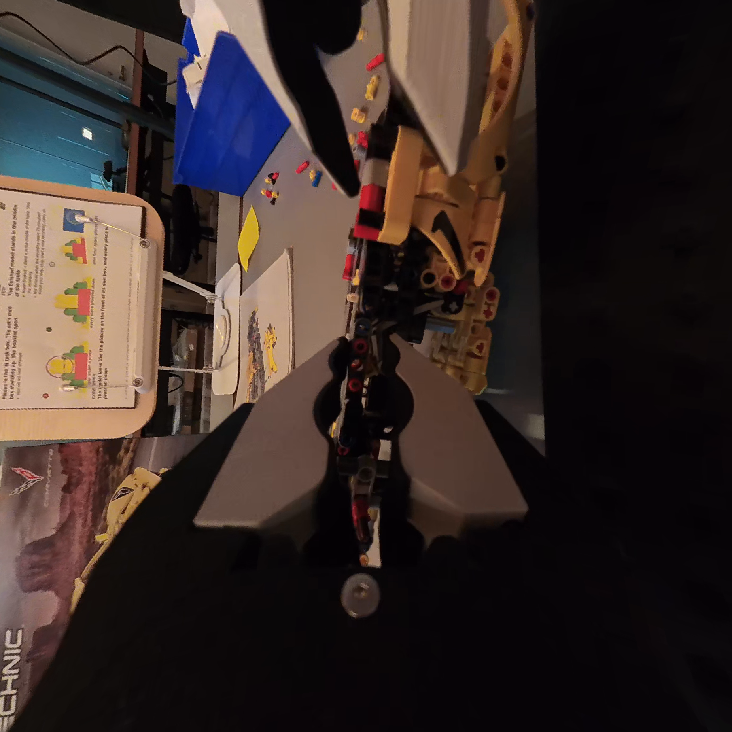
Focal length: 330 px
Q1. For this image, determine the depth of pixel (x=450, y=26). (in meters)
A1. 0.063 meters.

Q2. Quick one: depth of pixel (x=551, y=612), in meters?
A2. Its depth is about 0.047 meters.

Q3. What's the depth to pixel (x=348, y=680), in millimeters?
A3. Looks like 41 millimeters.

